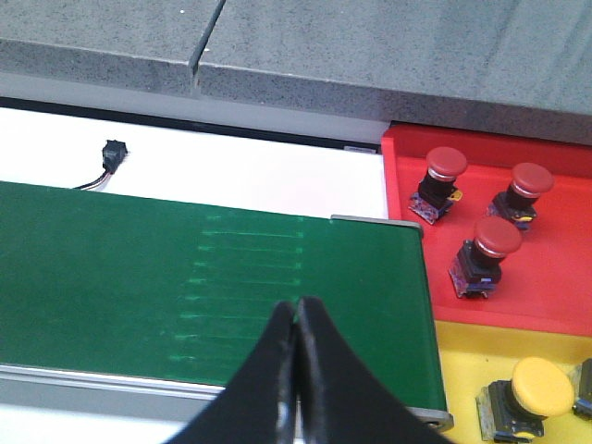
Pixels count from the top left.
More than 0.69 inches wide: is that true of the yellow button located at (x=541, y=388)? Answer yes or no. yes
